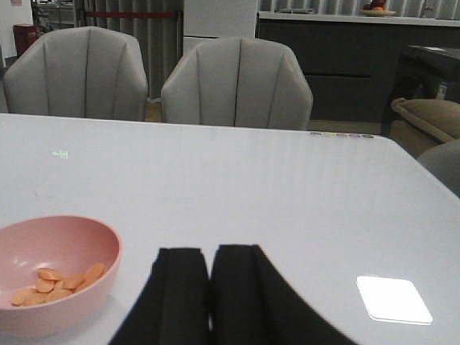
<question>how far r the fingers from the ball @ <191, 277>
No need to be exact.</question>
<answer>Not in frame.</answer>
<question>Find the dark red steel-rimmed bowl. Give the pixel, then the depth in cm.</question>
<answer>Dark red steel-rimmed bowl not found.</answer>
